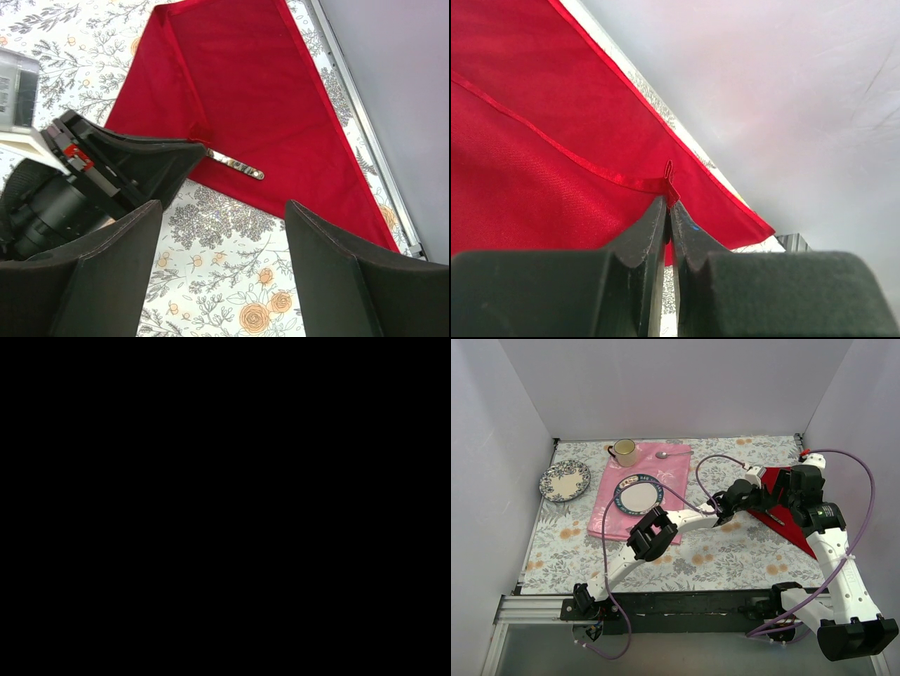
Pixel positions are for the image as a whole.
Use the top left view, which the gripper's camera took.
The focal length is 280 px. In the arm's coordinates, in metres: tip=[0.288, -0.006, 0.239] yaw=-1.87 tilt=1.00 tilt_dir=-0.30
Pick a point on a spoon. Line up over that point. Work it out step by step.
Spoon: at (236, 165)
Going straight down, the gripper lands at: (225, 206)
Offset right in the image ≈ 0.015 m
Offset up in the image ≈ 0.055 m
Image right, in the arm's axes = (cos(yaw), sin(yaw)) = (cos(-1.87), sin(-1.87)) = (-0.295, -0.956)
Image up, in the arm's axes = (-sin(yaw), cos(yaw)) = (0.956, -0.295)
Move = offset right × image right + offset up × image up = 0.015 × (-0.295, -0.956) + 0.055 × (0.956, -0.295) = (0.048, -0.031) m
Target = tip + move = (0.288, -0.006) + (0.048, -0.031) = (0.336, -0.037) m
Distance to move = √(0.048² + (-0.031)²) = 0.057 m
Lined up before moving (within 0.02 m)? 0.057 ≥ 0.02, so no
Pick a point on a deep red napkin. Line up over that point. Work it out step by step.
Deep red napkin: at (238, 92)
Going straight down, the gripper lands at: (225, 206)
Offset right in the image ≈ 0.020 m
Offset up in the image ≈ 0.160 m
Image right, in the arm's axes = (cos(yaw), sin(yaw)) = (cos(-1.87), sin(-1.87)) = (-0.295, -0.956)
Image up, in the arm's axes = (-sin(yaw), cos(yaw)) = (0.956, -0.295)
Move = offset right × image right + offset up × image up = 0.020 × (-0.295, -0.956) + 0.160 × (0.956, -0.295) = (0.147, -0.066) m
Target = tip + move = (0.288, -0.006) + (0.147, -0.066) = (0.435, -0.072) m
Distance to move = √(0.147² + (-0.066)²) = 0.161 m
Lined up before moving (within 0.02 m)? 0.161 ≥ 0.02, so no
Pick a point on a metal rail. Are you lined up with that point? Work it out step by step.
Metal rail: at (365, 134)
Going straight down, the gripper lands at: (225, 206)
Offset right in the image ≈ 0.199 m
Offset up in the image ≈ 0.101 m
Image right, in the arm's axes = (cos(yaw), sin(yaw)) = (cos(-1.87), sin(-1.87)) = (-0.295, -0.956)
Image up, in the arm's axes = (-sin(yaw), cos(yaw)) = (0.956, -0.295)
Move = offset right × image right + offset up × image up = 0.199 × (-0.295, -0.956) + 0.101 × (0.956, -0.295) = (0.038, -0.220) m
Target = tip + move = (0.288, -0.006) + (0.038, -0.220) = (0.326, -0.226) m
Distance to move = √(0.038² + (-0.220)²) = 0.223 m
Lined up (within 0.02 m)? 0.223 ≥ 0.02, so no
